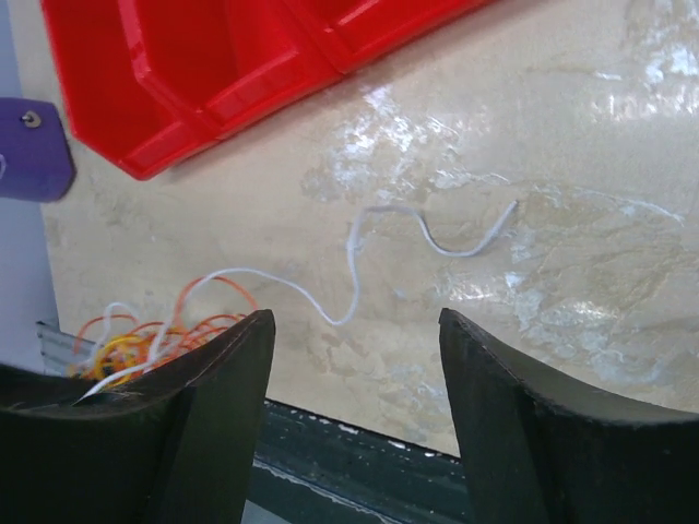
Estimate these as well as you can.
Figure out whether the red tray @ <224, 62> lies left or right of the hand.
Easy: left.

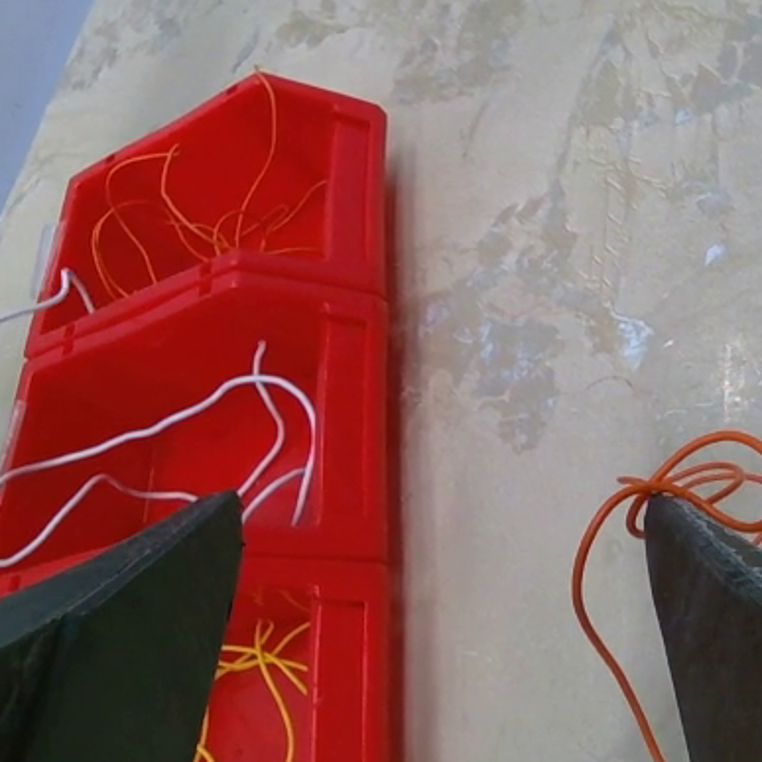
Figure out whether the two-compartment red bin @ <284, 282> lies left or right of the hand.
Easy: left.

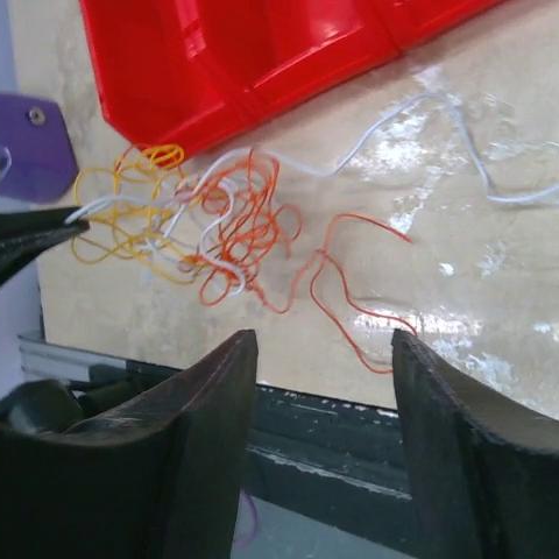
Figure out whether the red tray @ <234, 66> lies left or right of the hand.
Easy: left.

